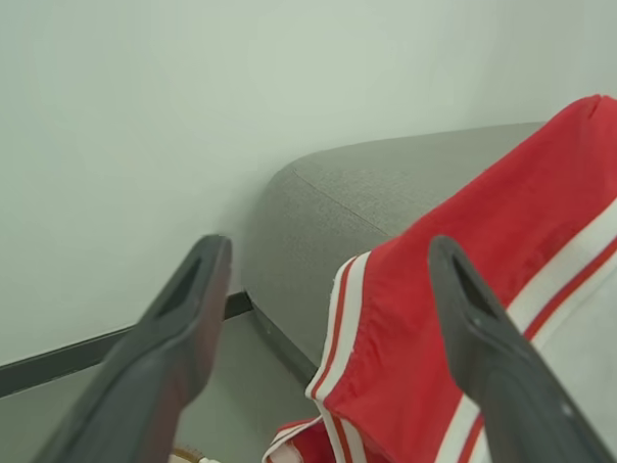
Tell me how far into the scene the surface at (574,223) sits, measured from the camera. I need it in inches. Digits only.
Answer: 7.5
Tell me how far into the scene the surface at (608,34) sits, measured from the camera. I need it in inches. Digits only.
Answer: 49.0
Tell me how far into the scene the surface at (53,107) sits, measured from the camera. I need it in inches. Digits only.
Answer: 21.8
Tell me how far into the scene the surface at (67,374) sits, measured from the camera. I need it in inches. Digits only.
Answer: 28.2
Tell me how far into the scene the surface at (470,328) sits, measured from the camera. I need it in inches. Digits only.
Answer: 3.5
